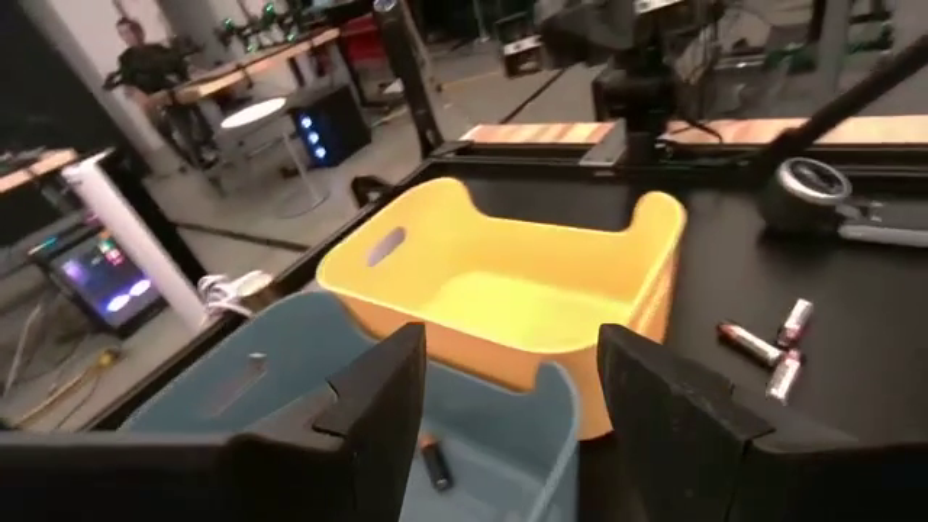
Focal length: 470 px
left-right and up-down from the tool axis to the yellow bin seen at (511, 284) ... Right by 35 millimetres, then down by 138 millimetres.
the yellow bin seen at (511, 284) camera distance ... 509 millimetres.
